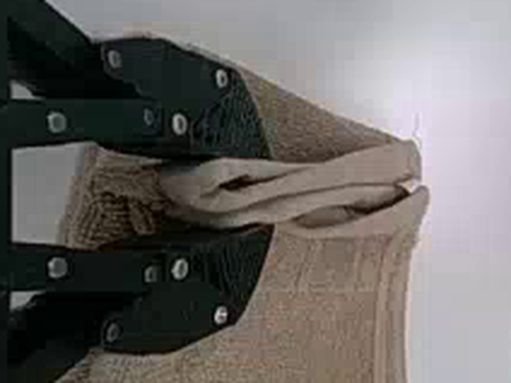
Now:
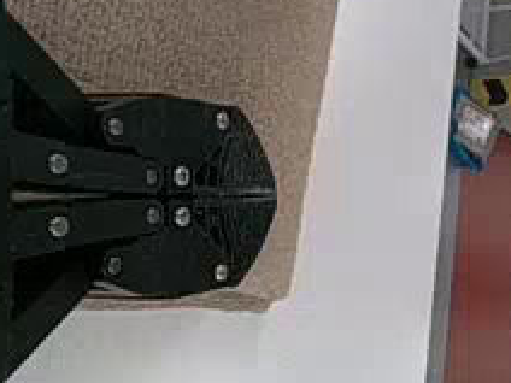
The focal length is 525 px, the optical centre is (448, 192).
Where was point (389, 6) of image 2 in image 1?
[487, 373]
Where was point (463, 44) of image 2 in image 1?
out of view
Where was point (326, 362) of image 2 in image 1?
out of view
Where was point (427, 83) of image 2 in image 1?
out of view
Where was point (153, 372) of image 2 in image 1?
out of view
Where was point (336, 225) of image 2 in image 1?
out of view
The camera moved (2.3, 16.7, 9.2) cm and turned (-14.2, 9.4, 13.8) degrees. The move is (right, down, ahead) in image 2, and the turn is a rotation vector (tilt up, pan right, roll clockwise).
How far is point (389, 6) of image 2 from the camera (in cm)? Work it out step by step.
Match in image 1: (487, 373)
Lens distortion: small
Corrected for the turn = (487, 373) rotated by (14.2, -9.4, -13.8) degrees = (426, 233)
Disparity in y = 233 - 6 = 227 px
Pixels from centre = 233 - 192 = 41 px
Depth = (focal length · move down - pixels from centre · move ahead) / disparity = (525 · 16.7 - 41 · 9.2) / 227 = (8767.5 - 377.2) / 227 = 8390.3 / 227 = 37.0 cm
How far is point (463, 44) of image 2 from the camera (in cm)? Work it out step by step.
Match in image 1: out of view, so can't triangulate
Depth ≈ 212.9 cm
